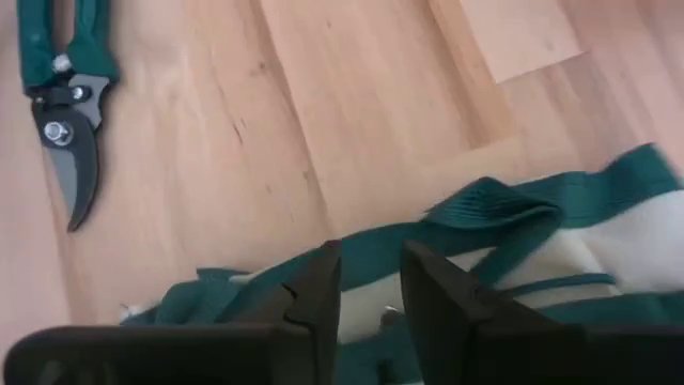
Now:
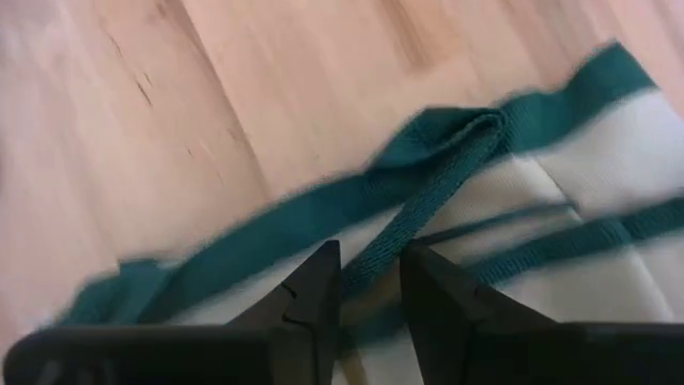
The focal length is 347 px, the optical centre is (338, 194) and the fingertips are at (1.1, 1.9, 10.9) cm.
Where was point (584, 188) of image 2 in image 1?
[621, 264]
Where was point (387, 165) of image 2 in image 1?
[436, 220]
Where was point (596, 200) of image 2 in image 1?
[632, 276]
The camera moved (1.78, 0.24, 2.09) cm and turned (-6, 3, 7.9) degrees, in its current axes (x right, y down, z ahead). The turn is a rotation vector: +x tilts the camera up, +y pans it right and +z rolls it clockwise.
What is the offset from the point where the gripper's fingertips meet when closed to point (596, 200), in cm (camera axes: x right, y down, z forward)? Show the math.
Match in image 1: (632, 276)
Lens distortion: small
Corrected for the turn = (632, 276) rotated by (6, -3, -7.9) degrees = (604, 199)
Shift in x = 604 − 596 = 8 px, too small to triangulate
Depth by eye ≈ 12.1 cm
Right of the camera = (x − centre x) × depth / focal length = (596 − 338) × 12.1 / 347 = 9.0 cm
Down from the camera = (y − centre y) × depth / focal length = (200 − 194) × 12.1 / 347 = 0.2 cm
From the fingertips = (right, down, depth) − fingertips = (9.0, 0.2, 12.1) − (1.1, 1.9, 10.9) = (7.9, -1.7, 1.2) cm
Between the fingers? no
